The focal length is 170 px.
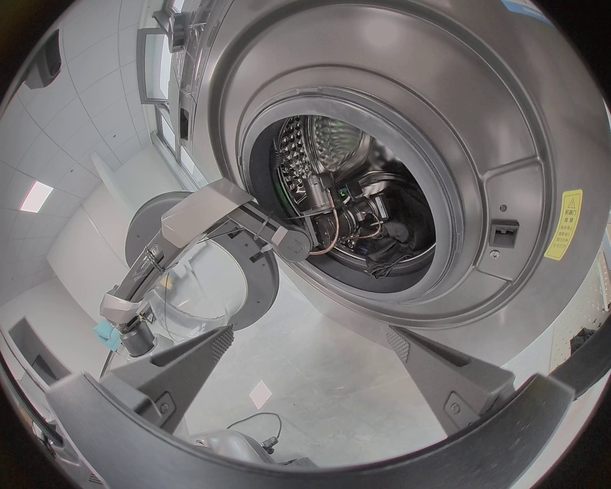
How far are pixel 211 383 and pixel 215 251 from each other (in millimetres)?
773

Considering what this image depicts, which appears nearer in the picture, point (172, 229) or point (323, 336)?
point (172, 229)

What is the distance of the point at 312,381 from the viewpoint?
45.3 cm

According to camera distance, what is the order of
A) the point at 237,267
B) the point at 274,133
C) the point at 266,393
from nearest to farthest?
the point at 274,133, the point at 237,267, the point at 266,393

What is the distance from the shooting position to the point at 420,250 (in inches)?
9.32

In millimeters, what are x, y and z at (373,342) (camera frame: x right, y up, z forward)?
(219, -315, 462)

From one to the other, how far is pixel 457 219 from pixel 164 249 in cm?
36.7

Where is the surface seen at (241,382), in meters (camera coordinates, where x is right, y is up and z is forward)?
(-0.277, -0.594, 0.554)

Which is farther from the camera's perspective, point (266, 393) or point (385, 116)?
point (266, 393)

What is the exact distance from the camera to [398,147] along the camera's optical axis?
89 millimetres

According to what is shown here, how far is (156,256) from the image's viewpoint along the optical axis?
22.2 cm

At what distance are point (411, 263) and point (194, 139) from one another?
1.510 ft

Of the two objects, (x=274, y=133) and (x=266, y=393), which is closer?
(x=274, y=133)

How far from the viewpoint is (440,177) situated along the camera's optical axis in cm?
8.5

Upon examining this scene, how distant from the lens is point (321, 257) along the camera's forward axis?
14.44 inches

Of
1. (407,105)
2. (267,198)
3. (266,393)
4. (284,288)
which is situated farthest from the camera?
(284,288)

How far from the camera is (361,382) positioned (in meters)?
0.383

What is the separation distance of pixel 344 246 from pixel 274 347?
0.558 meters

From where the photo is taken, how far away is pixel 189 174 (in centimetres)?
284.8

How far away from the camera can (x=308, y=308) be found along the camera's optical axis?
721mm

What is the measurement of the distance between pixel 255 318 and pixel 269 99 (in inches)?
19.59

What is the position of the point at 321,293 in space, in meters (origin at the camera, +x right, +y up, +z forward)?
(0.041, -0.125, 0.411)

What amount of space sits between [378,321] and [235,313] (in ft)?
1.215
